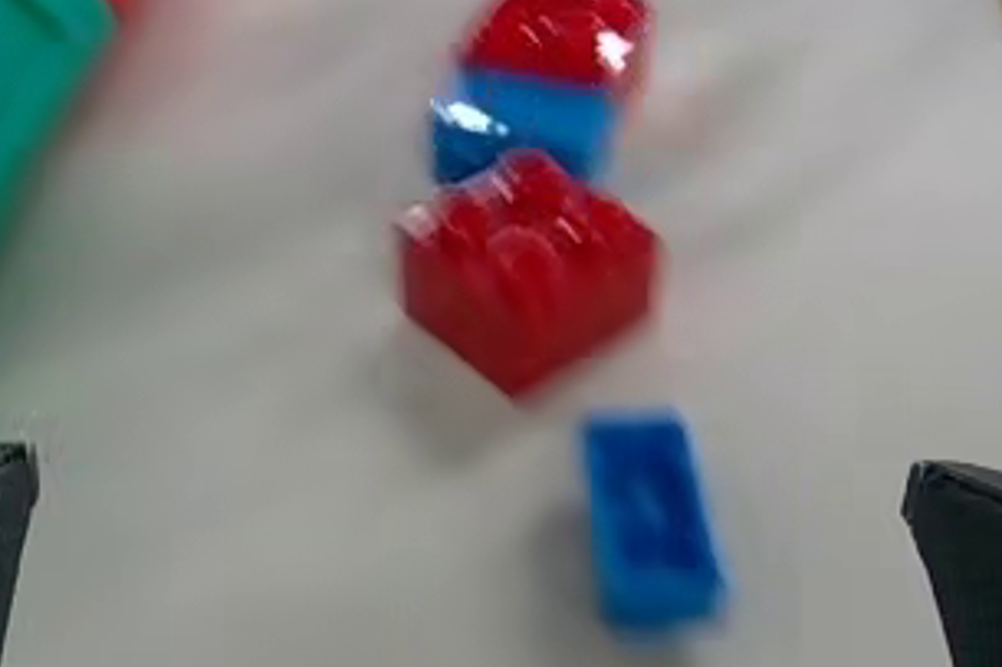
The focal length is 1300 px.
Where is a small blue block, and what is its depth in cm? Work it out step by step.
Pixel: (494, 113)
Opposite edges: (435, 124), (615, 124)
Size in the image = 615 - 435 = 180 px
Real size ~ 3.3 cm
Distance from the camera = focal length * real size / size in the image = 1300 * 3.3 / 180 = 23.8 cm
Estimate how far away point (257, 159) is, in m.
0.263
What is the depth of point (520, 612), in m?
0.181
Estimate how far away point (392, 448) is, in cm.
20.6
